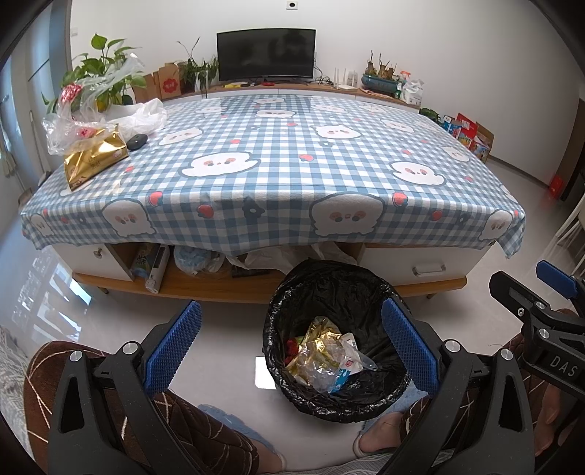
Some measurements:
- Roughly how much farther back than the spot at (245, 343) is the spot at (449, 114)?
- roughly 40.2 inches
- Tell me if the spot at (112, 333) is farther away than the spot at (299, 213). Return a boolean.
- true
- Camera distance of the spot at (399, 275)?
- roughly 19.4 inches
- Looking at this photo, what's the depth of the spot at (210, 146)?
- roughly 14.6 inches
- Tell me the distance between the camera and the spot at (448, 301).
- roughly 26.0 inches
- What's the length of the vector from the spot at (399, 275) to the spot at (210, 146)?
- roughly 19.6 inches
